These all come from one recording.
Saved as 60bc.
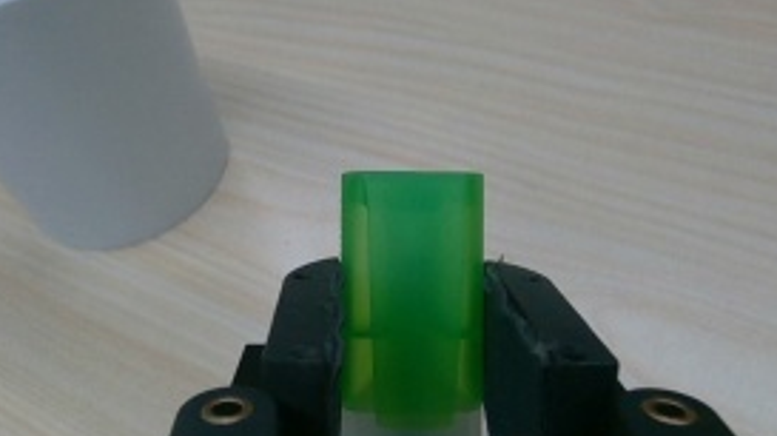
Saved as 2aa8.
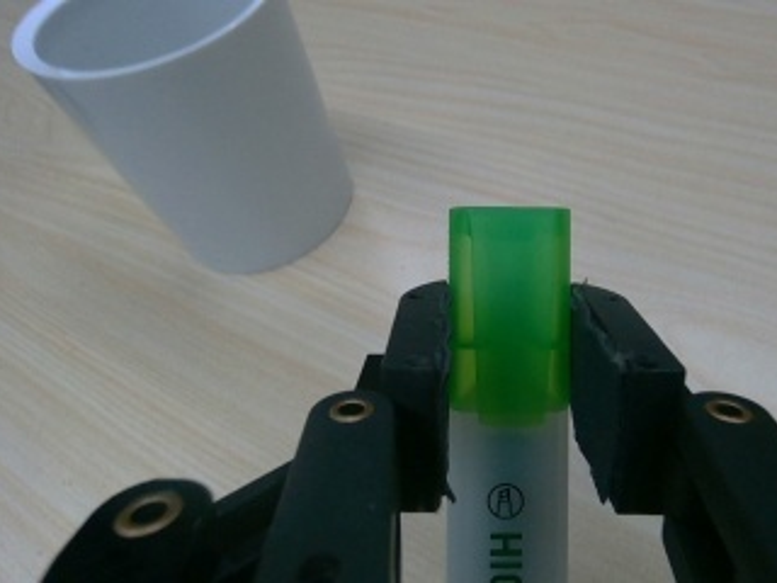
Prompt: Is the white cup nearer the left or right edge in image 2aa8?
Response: left

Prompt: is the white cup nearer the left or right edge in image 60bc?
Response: left

